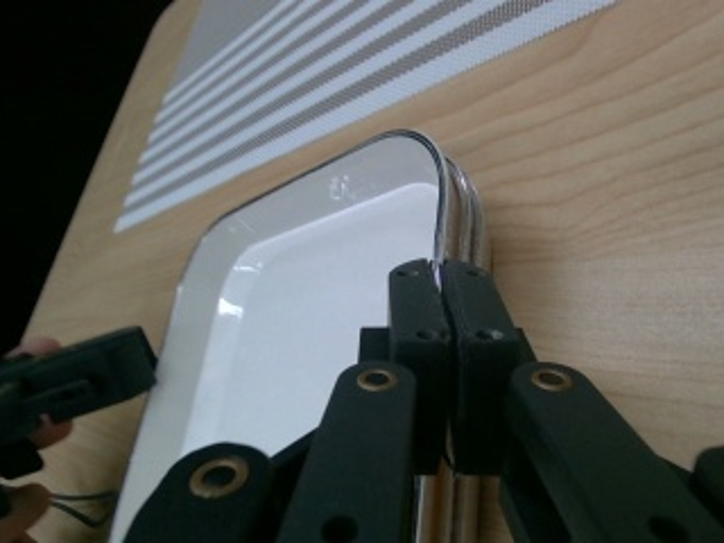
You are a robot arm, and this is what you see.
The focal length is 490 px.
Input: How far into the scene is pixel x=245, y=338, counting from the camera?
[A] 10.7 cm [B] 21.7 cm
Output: [B]
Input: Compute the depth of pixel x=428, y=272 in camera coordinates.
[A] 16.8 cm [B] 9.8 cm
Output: [B]
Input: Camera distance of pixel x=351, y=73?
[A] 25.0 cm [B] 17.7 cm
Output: [A]
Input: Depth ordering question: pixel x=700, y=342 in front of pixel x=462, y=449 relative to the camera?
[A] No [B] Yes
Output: [A]
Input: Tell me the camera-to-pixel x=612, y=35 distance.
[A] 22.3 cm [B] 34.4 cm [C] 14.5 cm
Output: [C]
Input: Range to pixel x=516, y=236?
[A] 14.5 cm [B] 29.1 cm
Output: [A]
